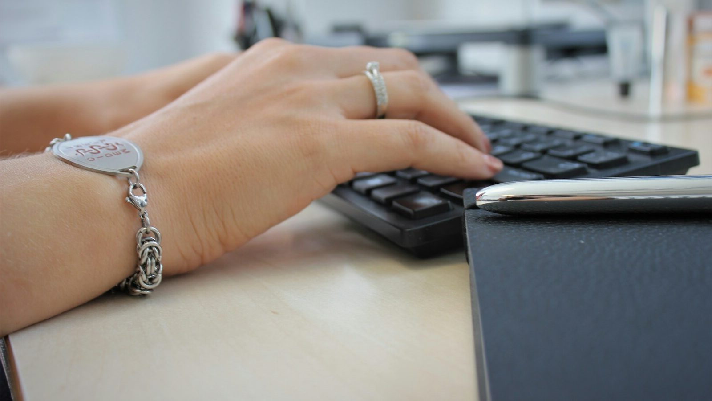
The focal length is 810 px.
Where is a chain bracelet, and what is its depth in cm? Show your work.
Location: (144, 233)
Edge pixels: (102, 137), (156, 286)
Size in the image = sqrt((156 - 102)^2 + (286 - 137)^2) = 158 px
True size: about 5.7 cm
Depth = focal length * true size / size in the image = 810 * 5.7 / 158 = 29.2 cm
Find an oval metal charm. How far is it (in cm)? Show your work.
Location: (100, 154)
Edge pixels: (52, 148), (142, 159)
Size in the image = sqrt((142 - 52)^2 + (159 - 148)^2) = 91 px
True size: about 3.5 cm
Depth = focal length * true size / size in the image = 810 * 3.5 / 91 = 31.2 cm
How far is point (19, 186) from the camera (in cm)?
28.4
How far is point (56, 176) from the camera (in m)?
0.29
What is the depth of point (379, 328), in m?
0.25
